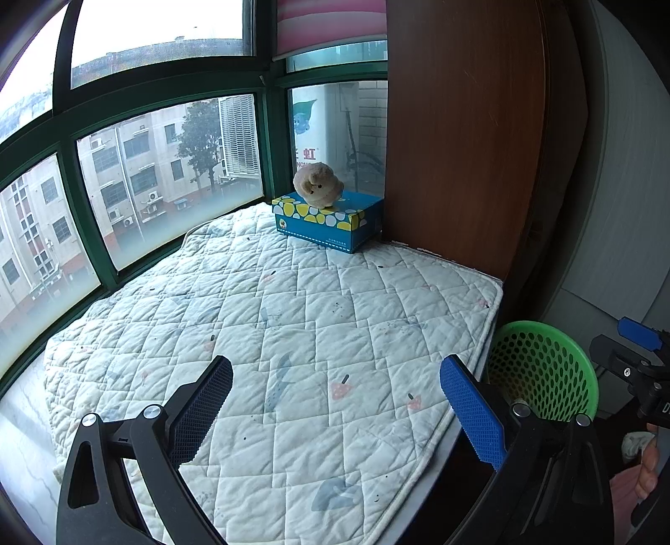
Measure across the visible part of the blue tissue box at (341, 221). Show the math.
Real size ~ 25.3 cm
Edge pixels: (276, 218), (381, 223)
Apparent size = sqrt((381 - 276)**2 + (223 - 218)**2) = 105 px
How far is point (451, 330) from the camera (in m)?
0.36
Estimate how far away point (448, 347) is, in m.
0.34
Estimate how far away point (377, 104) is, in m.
0.99
